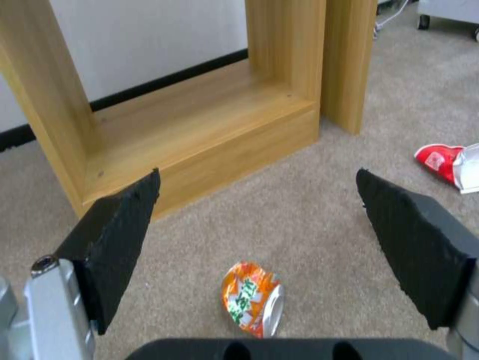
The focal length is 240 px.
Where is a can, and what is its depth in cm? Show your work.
Location: (253, 299)
Edges: (221, 287), (283, 310)
Size in pixels = √((283 − 221)² + (310 − 287)²) = 66 px
Physical size ≈ 9.6 cm
Depth = focal length × physical size ÷ size in pixels = 240 × 9.6 ÷ 66 = 34.9 cm
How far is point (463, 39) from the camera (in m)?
0.985
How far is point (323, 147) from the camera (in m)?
0.631
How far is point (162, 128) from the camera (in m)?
0.617
